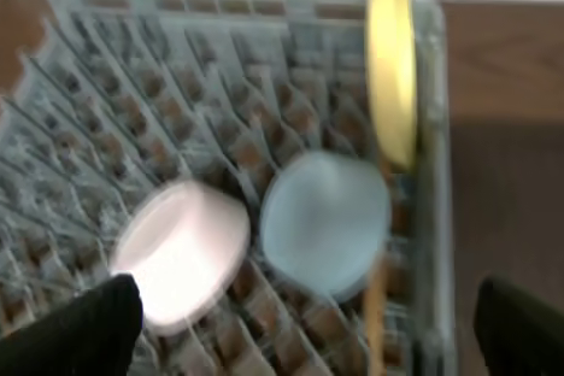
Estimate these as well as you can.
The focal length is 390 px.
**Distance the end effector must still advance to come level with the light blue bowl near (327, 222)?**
18.2 cm.

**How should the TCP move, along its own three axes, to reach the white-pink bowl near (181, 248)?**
Move 8.7 cm left, 10.8 cm down and 15.2 cm forward.

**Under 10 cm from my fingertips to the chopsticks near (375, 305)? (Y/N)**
N

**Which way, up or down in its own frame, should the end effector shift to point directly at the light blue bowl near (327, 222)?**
In the end effector's frame, the vertical direction toward the light blue bowl near (327, 222) is down.

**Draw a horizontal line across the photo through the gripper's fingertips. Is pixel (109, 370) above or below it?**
In the photo, pixel (109, 370) is below the gripper's fingertips.

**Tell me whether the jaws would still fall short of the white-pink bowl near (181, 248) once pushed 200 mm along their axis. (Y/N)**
N

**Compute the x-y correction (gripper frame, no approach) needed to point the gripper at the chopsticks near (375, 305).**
Aligning the claw with the chopsticks near (375, 305) in gripper coordinates takes 6.4 cm right and 19.4 cm down.

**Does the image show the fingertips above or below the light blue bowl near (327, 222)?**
In the image, the fingertips are below the light blue bowl near (327, 222).

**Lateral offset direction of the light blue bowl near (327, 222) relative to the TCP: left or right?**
That's right.

